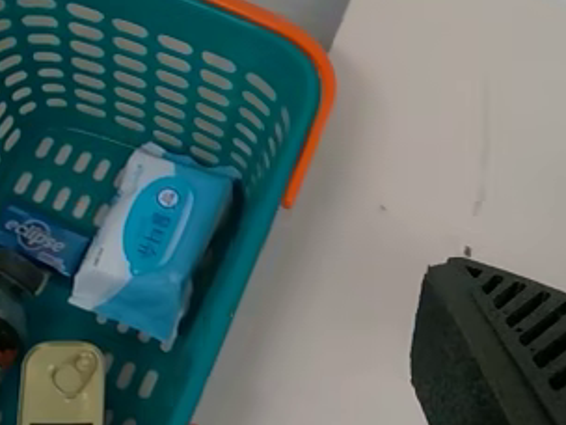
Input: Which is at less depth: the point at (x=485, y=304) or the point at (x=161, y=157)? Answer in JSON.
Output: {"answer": "point at (x=485, y=304)"}
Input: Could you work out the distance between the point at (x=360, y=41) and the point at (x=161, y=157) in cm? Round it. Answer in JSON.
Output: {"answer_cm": 18}
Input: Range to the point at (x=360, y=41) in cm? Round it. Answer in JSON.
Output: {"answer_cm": 52}
